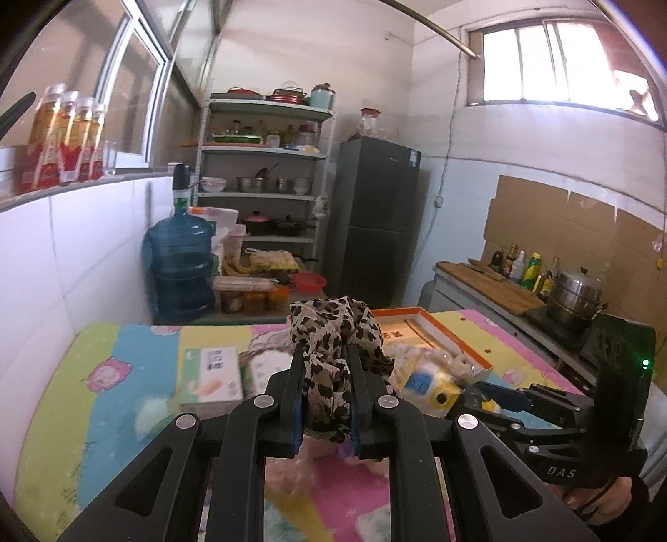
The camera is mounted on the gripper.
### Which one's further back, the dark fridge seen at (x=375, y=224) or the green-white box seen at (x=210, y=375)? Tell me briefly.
My answer is the dark fridge.

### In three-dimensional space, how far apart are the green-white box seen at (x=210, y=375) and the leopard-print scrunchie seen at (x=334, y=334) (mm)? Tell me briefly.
Straight line: 187 millimetres.

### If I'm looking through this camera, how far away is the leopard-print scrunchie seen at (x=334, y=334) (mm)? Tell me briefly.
Looks like 120 millimetres.

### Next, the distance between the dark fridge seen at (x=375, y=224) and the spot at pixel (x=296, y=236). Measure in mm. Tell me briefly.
651 millimetres

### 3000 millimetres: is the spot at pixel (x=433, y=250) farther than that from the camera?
no

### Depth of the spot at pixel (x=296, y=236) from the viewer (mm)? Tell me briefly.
Estimated at 2082 millimetres.

